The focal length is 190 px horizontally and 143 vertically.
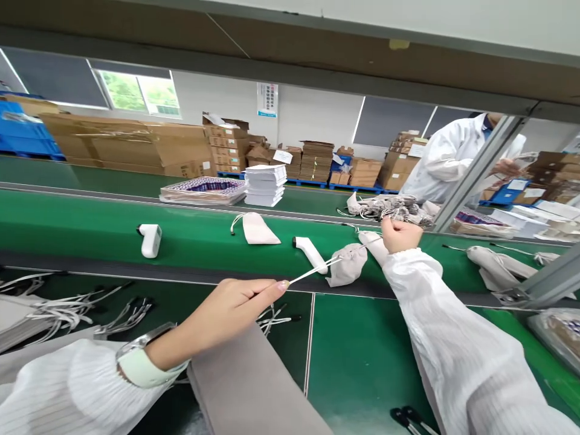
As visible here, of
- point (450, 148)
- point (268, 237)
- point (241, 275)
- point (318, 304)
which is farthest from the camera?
point (450, 148)

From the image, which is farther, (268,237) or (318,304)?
(268,237)

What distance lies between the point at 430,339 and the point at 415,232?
191 millimetres

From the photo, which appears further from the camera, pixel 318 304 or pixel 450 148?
pixel 450 148

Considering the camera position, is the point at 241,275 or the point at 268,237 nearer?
the point at 241,275

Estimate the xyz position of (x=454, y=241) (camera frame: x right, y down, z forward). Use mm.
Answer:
(541, 103, 538)

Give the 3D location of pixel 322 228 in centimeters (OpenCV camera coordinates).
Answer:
(11.5, 4.9, 64.1)

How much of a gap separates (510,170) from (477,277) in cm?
54.0

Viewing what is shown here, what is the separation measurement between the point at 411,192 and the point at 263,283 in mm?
988

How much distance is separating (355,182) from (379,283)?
2.544m

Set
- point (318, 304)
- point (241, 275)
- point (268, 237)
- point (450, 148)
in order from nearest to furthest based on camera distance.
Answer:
point (318, 304) < point (241, 275) < point (268, 237) < point (450, 148)

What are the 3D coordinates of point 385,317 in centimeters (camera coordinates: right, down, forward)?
(15.6, 21.9, 28.4)

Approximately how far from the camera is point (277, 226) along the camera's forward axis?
0.678 m

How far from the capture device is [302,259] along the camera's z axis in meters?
0.446

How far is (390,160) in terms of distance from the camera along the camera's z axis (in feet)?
8.220

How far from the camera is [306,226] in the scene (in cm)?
66.0

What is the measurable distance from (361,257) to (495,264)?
41.2cm

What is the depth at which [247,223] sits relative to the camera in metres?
0.557

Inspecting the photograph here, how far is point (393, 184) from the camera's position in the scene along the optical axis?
8.211 feet

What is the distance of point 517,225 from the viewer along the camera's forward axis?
0.527 m

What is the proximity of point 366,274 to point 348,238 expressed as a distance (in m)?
0.191

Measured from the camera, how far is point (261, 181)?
656 millimetres

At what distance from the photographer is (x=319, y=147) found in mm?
2588
